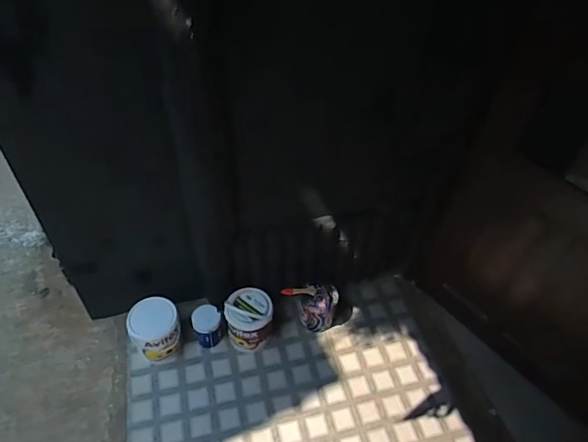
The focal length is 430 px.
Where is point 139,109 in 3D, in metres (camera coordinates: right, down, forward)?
(-0.440, -0.318, 1.230)

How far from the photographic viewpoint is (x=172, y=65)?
105.0cm

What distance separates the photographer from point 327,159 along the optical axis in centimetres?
205.6

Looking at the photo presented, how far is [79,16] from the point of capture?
105.4cm

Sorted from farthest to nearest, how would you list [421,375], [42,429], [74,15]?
[421,375]
[42,429]
[74,15]

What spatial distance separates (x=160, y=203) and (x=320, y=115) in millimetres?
917

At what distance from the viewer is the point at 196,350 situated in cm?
173.1

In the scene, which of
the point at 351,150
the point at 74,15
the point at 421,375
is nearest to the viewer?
the point at 74,15

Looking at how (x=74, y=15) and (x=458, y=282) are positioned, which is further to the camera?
(x=458, y=282)

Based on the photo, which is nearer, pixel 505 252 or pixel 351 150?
pixel 505 252

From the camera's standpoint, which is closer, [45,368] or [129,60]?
[129,60]

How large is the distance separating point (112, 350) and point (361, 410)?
101.0cm

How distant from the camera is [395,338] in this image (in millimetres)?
1850

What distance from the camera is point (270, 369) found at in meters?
1.718

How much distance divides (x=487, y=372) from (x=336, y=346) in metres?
0.694

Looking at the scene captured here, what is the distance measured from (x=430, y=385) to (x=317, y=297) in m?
0.571

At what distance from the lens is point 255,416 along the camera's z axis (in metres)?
1.596

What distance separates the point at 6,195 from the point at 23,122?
1564mm

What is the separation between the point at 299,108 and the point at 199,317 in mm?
1070

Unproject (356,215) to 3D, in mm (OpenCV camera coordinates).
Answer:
(288, -25, 1989)

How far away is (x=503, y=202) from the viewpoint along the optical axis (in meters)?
1.503

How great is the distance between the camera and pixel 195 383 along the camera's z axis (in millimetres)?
1657

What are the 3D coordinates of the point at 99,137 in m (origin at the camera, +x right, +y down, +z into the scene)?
(-0.564, -0.241, 1.255)
